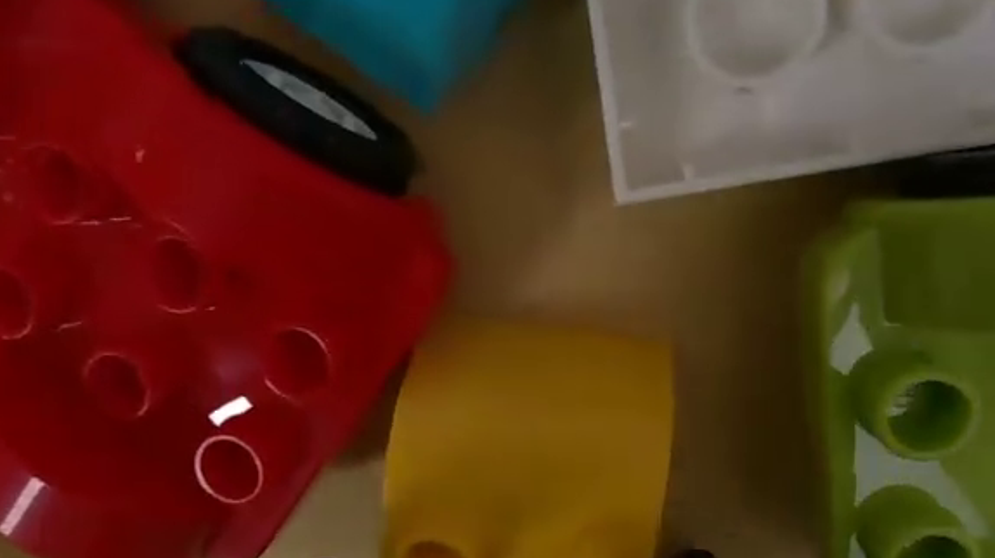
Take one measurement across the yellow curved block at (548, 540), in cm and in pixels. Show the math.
Physical size ≈ 3.1 cm
Opposite edges: (384, 519), (654, 554)
Size in the image = √((654 − 384)² + (554 − 519)²) = 272 px
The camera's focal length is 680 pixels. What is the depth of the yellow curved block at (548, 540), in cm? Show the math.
Depth = focal length × physical size / size in the image = 680 × 3.1 / 272 = 7.8 cm
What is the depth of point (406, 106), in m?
0.08
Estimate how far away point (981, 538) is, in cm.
7.0
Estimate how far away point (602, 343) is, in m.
0.08
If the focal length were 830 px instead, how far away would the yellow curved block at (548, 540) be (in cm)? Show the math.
Depth = focal length × physical size / size in the image = 830 × 3.1 / 272 = 9.5 cm
